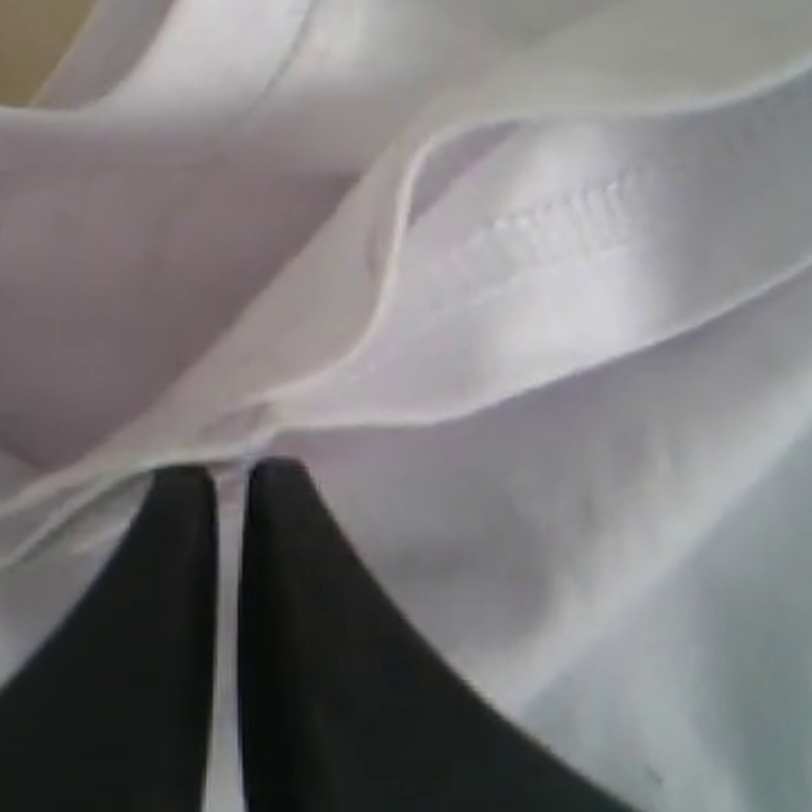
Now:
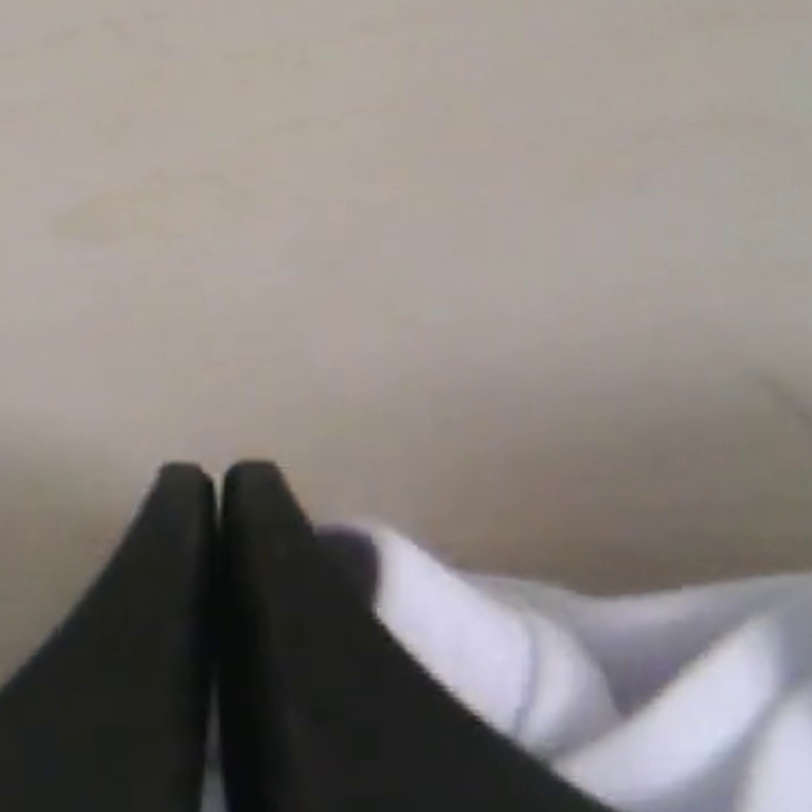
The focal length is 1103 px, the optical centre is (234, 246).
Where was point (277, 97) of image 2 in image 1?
out of view
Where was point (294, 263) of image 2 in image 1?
out of view
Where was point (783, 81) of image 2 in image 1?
out of view
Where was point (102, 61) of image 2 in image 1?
out of view
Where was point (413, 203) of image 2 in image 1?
out of view
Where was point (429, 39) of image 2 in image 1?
out of view
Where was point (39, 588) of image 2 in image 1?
out of view
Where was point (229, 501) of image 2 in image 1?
on the gripper
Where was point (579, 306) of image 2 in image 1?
out of view
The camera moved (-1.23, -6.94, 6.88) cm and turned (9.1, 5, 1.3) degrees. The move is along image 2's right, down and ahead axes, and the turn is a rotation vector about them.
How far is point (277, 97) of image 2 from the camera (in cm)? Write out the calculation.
Same point in image 1: out of view, so can't triangulate
Depth by eye ≈ 13.9 cm
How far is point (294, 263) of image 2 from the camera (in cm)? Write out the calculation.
Same point in image 1: out of view, so can't triangulate
Depth by eye ≈ 13.4 cm
